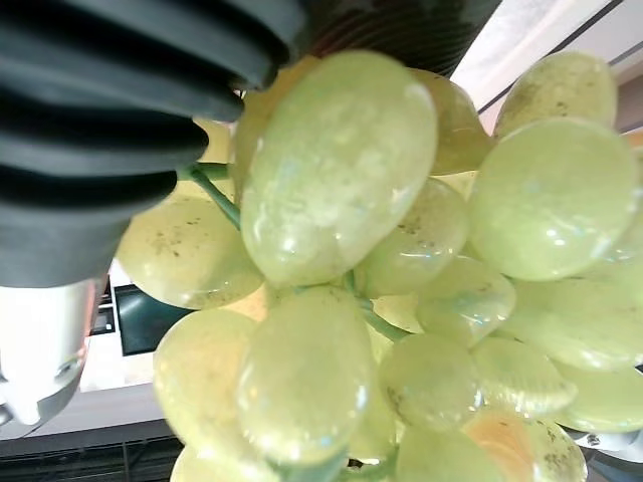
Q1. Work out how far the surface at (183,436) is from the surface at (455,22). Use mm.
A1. 129 mm

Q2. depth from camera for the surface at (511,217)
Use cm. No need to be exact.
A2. 7 cm

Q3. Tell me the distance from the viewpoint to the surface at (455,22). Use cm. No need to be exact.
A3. 9 cm

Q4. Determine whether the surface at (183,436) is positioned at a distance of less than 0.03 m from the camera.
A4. no

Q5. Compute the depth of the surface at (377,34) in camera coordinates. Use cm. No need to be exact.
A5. 9 cm

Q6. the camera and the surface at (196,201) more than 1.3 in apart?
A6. yes

